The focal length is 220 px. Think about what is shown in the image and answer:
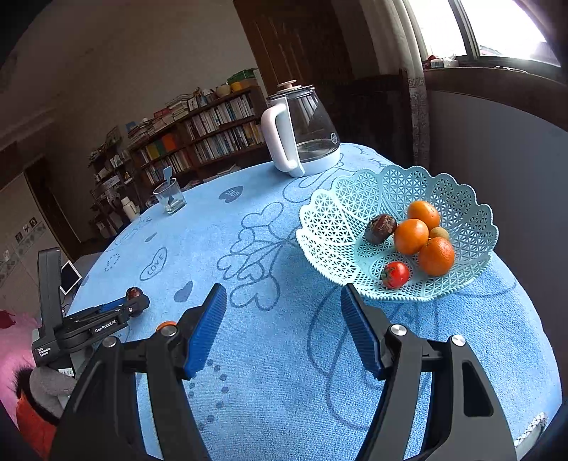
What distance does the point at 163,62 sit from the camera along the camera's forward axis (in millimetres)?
1494

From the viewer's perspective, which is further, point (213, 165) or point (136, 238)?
point (213, 165)

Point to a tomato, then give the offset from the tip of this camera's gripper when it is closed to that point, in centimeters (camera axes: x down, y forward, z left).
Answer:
(396,275), offset (0.2, 4.4, -10.1)

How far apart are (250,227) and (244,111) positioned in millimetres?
1704

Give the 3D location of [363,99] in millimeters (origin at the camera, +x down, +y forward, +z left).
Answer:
(-919, 1228, -566)

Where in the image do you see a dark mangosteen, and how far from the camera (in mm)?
(382,223), 218 mm

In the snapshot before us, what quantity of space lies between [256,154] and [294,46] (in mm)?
1102

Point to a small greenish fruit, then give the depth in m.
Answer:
[439,232], 0.186 m

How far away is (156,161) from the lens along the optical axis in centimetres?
209.0

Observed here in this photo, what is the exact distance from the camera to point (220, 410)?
13.3 cm

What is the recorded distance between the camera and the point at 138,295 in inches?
9.06

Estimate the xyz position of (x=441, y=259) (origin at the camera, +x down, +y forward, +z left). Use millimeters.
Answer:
(25, 158, -145)

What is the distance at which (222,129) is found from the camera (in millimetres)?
1769

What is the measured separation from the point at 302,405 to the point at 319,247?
15.6 cm

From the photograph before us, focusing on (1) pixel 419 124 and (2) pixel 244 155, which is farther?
(2) pixel 244 155

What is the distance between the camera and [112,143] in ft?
6.716

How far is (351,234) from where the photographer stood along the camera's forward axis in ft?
0.861

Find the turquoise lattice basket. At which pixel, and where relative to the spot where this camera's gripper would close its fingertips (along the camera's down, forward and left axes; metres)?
(355, 199), offset (-0.082, 0.153, -0.099)

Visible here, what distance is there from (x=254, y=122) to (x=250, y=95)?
0.815 feet

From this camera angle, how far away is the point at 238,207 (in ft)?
1.378

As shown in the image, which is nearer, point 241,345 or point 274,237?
point 241,345
